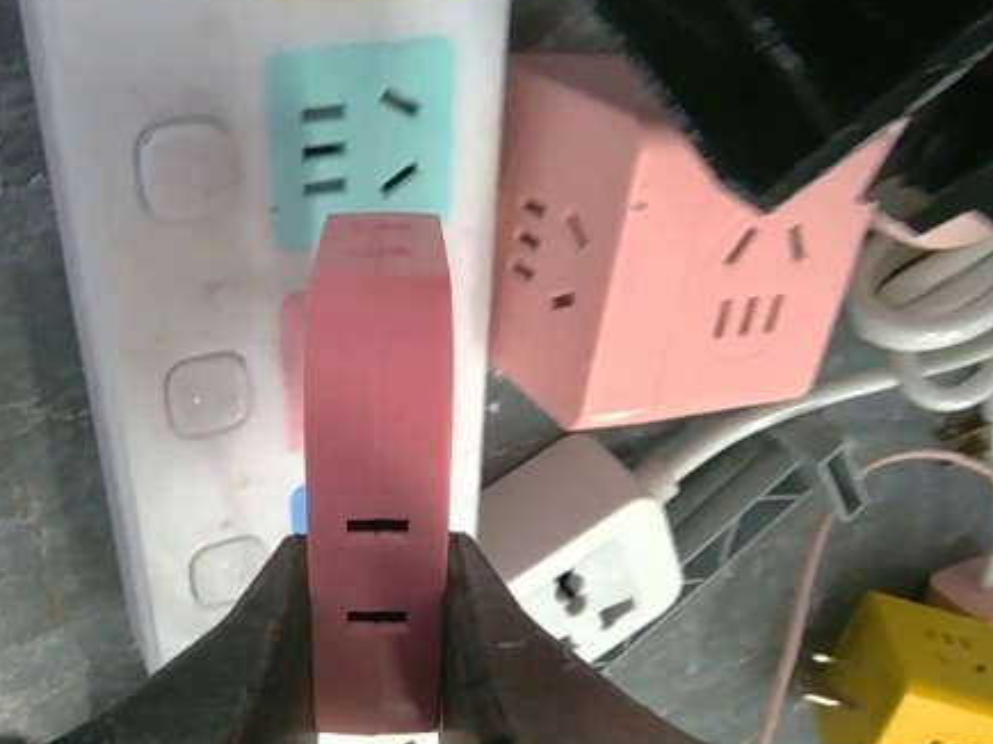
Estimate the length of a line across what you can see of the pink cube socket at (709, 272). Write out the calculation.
Real size ≈ 6.9 cm
Opposite edges: (499, 222), (838, 304)
Size in the image = √((838 − 499)² + (304 − 222)²) = 349 px
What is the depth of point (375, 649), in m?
0.118
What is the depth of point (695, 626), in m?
0.339
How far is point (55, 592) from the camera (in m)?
0.224
